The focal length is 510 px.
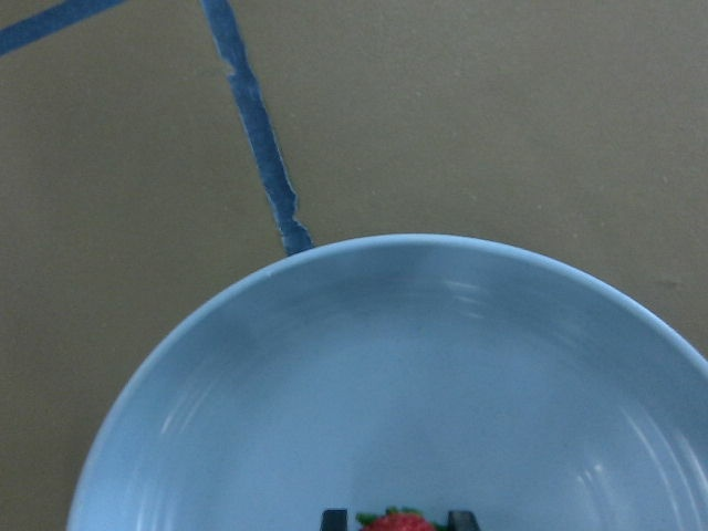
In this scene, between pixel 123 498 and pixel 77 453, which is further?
pixel 77 453

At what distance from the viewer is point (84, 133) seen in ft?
0.604

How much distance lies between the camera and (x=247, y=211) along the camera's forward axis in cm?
17.5

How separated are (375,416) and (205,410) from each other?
54mm

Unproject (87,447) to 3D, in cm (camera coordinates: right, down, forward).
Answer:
(-9.2, 6.3, 17.5)

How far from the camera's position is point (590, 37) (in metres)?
0.167

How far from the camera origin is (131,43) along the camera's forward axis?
18.5 cm

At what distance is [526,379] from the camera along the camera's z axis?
15.5 centimetres

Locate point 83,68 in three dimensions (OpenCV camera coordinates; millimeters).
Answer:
(-99, -72, 186)

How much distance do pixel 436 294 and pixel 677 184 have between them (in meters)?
0.084

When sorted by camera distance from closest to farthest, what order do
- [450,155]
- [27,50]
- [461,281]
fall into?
[461,281] → [450,155] → [27,50]

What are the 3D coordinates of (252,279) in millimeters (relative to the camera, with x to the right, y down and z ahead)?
(-29, 4, 146)

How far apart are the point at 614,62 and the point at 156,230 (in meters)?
0.163

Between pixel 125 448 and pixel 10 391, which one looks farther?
pixel 10 391

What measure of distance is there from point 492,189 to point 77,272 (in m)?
0.146

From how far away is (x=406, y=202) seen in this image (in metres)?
0.169

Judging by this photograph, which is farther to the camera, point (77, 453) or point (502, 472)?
point (77, 453)

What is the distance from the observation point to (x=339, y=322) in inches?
6.25

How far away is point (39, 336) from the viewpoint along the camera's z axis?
180mm

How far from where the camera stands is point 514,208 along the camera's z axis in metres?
0.165

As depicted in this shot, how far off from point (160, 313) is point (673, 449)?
0.164 m

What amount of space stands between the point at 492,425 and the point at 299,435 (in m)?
0.060

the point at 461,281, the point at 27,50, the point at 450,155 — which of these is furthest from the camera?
the point at 27,50
